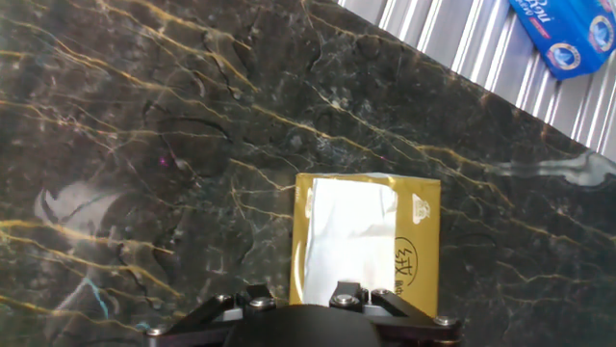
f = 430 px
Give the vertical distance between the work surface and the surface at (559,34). 2.6 centimetres
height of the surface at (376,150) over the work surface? 0.0 centimetres
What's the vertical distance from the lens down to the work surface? 29.2 centimetres
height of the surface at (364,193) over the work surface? 6.0 centimetres
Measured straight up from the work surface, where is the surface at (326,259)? 5.7 centimetres
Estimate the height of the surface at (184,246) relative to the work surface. 0.0 centimetres
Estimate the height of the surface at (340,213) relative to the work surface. 5.8 centimetres
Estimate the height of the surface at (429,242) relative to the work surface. 5.4 centimetres
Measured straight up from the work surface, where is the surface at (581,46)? 3.8 centimetres
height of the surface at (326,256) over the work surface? 5.7 centimetres
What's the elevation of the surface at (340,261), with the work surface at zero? 5.7 centimetres
